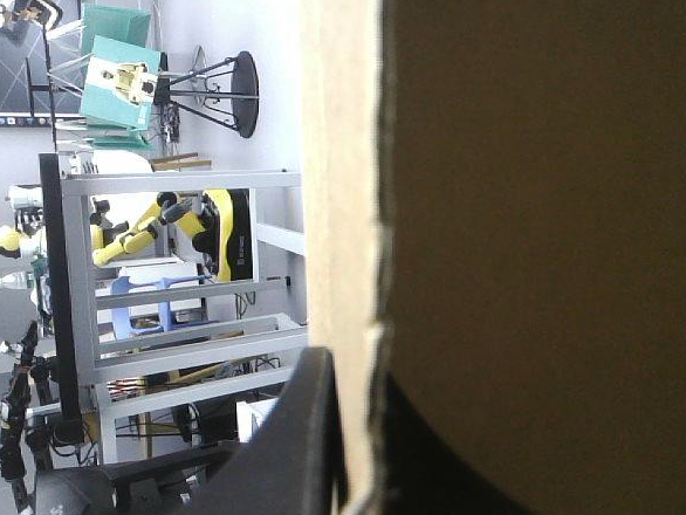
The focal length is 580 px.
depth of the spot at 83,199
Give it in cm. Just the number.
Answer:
172.0
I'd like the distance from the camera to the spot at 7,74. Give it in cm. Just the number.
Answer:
426.3
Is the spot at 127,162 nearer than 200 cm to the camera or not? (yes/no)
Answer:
no
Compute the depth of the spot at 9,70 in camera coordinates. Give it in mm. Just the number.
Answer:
4264
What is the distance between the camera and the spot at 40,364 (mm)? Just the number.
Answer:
2127
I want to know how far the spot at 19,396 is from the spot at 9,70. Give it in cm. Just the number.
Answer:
314.5
